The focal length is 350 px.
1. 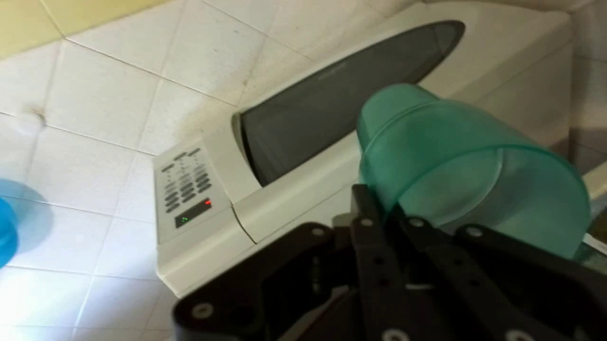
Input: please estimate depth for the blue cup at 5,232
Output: 42.6 centimeters
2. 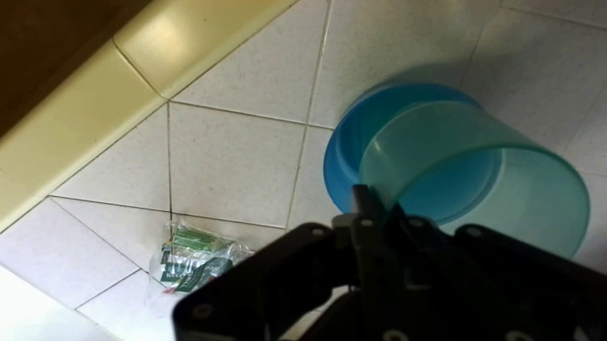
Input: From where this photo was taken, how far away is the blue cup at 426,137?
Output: 15.5 centimeters
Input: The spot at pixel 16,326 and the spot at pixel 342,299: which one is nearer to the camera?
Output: the spot at pixel 342,299
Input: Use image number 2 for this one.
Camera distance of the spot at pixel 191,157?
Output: 29.3 centimeters
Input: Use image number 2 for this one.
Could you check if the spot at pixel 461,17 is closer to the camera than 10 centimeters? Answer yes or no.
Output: no
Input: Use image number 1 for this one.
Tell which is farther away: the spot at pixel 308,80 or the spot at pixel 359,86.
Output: the spot at pixel 308,80
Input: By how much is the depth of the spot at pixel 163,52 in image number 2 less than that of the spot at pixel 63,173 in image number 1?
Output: 21.3 centimeters
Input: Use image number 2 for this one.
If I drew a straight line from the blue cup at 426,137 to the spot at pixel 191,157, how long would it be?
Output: 20.4 centimeters
